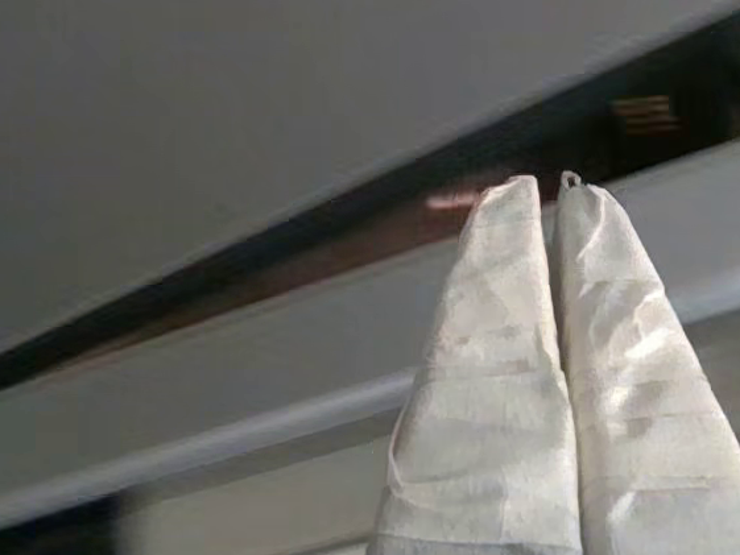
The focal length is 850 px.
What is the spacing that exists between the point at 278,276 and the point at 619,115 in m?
0.10

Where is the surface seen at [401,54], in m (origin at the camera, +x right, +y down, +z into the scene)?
(0.009, -0.060, 0.229)

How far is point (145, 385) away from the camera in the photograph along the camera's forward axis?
23.4 cm

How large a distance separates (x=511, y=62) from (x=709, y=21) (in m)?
0.05

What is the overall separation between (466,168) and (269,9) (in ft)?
0.28

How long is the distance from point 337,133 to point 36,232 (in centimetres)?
10.7

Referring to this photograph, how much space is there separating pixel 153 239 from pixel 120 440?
0.187 feet

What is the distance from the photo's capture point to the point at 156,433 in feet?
0.75

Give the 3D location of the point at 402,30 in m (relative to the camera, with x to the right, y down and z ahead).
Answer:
(0.010, -0.067, 0.231)

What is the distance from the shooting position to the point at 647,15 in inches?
7.76

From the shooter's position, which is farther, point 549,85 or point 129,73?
point 129,73

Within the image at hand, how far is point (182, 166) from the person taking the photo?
0.25 meters

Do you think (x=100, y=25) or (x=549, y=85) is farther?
(x=100, y=25)

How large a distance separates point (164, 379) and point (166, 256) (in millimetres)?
36

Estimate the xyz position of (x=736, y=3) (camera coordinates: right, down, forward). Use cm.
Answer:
(8.5, -6.3, 18.6)

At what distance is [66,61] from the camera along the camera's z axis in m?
0.29

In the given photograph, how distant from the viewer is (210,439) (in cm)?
21.8

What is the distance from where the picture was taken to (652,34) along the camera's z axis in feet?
0.64

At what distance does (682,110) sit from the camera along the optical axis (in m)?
0.20

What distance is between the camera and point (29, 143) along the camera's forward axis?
291 mm
